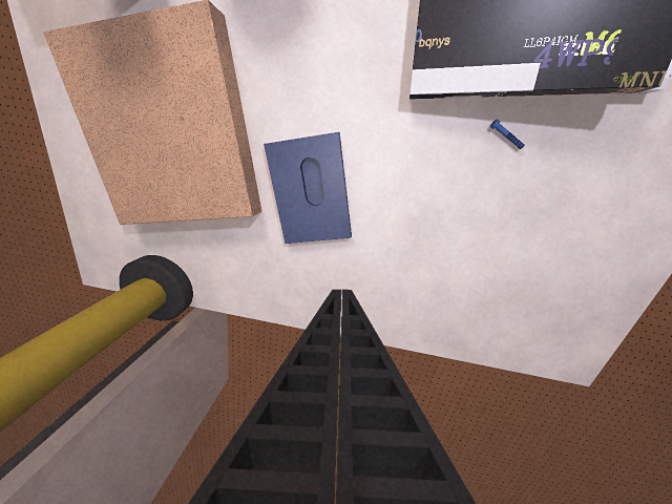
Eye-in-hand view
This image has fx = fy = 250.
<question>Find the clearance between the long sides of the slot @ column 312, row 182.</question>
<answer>2.1 centimetres</answer>
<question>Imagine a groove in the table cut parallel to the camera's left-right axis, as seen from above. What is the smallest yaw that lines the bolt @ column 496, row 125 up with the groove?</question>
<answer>35 deg</answer>
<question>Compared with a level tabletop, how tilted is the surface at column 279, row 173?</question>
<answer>0 deg</answer>
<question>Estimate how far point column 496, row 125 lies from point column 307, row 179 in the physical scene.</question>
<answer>18.1 centimetres</answer>
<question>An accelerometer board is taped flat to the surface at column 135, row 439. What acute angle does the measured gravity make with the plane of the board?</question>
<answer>0 deg</answer>
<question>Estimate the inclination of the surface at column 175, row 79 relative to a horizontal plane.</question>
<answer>0 deg</answer>
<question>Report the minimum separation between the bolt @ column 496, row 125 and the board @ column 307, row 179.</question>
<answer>13.6 centimetres</answer>
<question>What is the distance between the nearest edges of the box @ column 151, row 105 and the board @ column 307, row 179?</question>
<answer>1.9 centimetres</answer>
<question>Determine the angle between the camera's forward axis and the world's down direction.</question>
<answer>22 deg</answer>
